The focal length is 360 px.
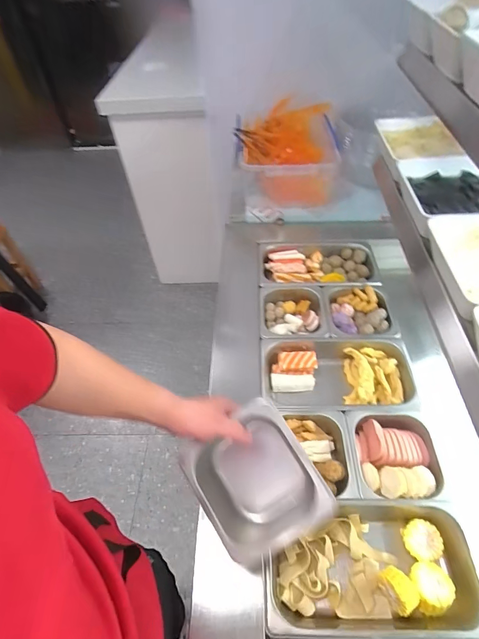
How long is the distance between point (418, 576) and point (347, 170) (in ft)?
3.673

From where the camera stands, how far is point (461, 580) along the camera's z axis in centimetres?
54.8

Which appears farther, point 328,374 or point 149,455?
point 149,455

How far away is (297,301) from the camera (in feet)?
3.097

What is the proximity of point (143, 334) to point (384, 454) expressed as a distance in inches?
57.11

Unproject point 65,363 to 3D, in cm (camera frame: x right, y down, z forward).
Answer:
(-21.0, 5.4, 43.6)

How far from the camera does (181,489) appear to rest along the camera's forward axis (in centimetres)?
135.3

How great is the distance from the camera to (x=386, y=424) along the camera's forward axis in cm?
70.7

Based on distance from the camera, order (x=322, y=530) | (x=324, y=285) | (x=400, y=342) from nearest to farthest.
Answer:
(x=322, y=530) → (x=400, y=342) → (x=324, y=285)

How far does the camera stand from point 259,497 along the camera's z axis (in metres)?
0.544

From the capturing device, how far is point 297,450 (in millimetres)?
489

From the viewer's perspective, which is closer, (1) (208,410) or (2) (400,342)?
(1) (208,410)

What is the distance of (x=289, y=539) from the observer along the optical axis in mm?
469

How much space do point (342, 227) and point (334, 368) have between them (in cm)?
53.3

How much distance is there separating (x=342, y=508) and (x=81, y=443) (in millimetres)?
1237

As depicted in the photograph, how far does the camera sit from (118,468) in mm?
1434

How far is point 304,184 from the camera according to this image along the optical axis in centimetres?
107.2

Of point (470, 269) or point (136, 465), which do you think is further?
point (136, 465)

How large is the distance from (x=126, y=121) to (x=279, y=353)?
129.2 centimetres

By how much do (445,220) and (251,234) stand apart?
64.5 centimetres

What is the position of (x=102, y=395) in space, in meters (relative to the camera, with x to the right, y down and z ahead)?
(-0.176, 0.097, 0.464)

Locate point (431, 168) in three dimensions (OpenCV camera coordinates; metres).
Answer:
(0.419, -0.330, 0.770)

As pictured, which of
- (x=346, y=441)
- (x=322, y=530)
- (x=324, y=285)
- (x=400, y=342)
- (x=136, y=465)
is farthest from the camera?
(x=136, y=465)
